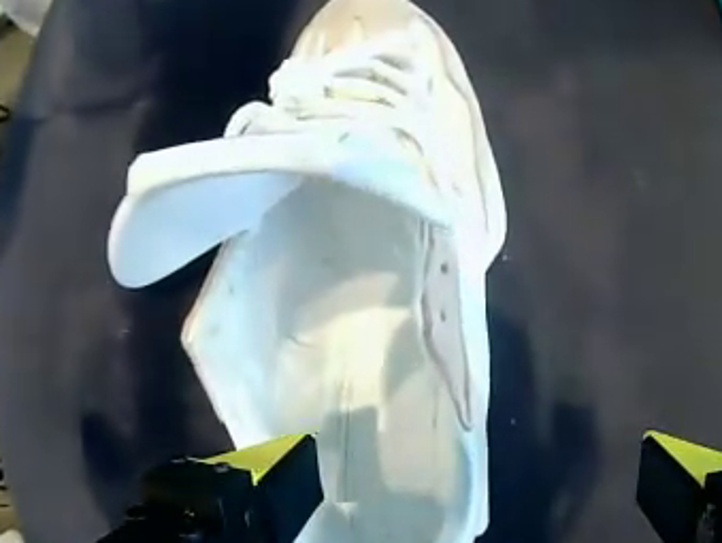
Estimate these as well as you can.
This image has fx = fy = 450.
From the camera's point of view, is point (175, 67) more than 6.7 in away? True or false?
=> true
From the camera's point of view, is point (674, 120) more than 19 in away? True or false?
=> false
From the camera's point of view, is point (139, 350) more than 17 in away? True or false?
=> false
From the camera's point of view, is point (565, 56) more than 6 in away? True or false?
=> true
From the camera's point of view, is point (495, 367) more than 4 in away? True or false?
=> true
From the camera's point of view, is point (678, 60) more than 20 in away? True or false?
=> false
